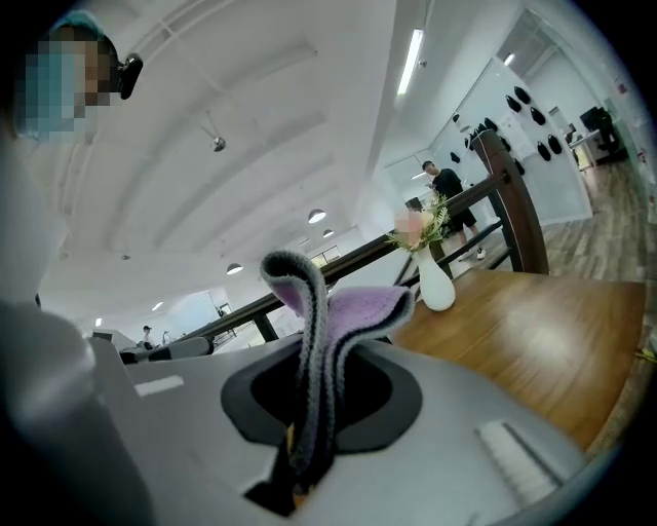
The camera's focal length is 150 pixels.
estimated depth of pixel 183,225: 149 inches.
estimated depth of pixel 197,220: 157 inches.
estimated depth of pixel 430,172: 91 inches.
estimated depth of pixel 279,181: 171 inches.
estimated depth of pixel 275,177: 163 inches.
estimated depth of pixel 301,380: 3 inches.
